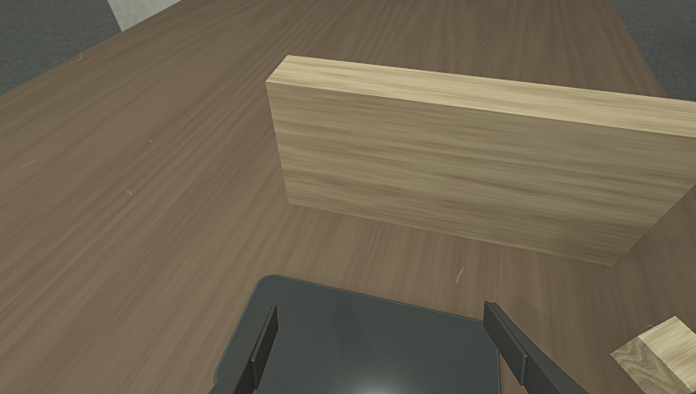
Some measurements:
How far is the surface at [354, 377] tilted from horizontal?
0 deg
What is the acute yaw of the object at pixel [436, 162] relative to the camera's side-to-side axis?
15 deg
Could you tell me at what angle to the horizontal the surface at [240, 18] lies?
0 deg
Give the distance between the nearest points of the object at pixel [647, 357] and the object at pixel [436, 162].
48 mm
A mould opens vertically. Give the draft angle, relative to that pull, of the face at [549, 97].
90 deg
